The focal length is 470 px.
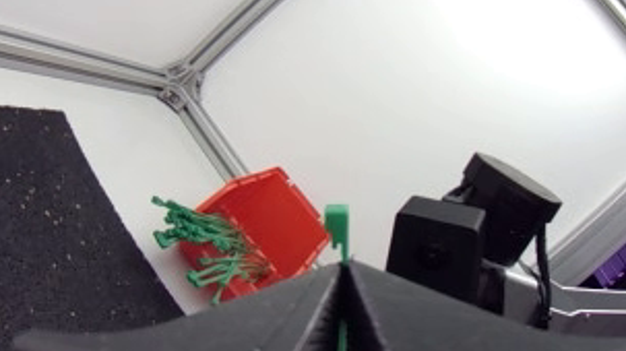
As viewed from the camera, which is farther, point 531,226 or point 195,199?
point 195,199

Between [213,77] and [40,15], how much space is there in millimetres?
413

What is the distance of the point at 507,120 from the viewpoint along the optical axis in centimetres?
75.7

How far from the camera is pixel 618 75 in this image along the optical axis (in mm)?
693

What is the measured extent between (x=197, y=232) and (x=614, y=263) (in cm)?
247.9

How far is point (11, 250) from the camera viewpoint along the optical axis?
0.35 meters

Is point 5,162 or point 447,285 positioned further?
point 5,162

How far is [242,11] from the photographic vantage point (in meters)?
0.85

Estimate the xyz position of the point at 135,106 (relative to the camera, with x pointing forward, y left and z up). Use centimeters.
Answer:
(75.9, 30.7, 11.5)

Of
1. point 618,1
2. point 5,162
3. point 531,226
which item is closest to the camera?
point 531,226

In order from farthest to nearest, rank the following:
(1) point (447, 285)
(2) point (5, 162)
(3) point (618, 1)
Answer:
1. (3) point (618, 1)
2. (2) point (5, 162)
3. (1) point (447, 285)

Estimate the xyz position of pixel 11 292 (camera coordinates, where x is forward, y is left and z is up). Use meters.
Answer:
(0.323, 0.251, -0.100)

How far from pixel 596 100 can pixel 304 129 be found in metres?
0.54

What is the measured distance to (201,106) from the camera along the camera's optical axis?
0.91m

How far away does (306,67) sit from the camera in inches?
33.59

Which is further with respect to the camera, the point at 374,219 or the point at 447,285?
the point at 374,219

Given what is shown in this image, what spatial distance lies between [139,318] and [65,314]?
0.09 metres

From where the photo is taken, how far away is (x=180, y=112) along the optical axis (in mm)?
887

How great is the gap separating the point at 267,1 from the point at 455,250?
736 mm

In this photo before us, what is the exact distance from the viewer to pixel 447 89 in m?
0.78

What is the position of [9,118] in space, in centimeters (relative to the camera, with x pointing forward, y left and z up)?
(44.5, 34.3, 5.7)

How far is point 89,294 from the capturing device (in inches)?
15.79

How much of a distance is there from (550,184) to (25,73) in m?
0.84
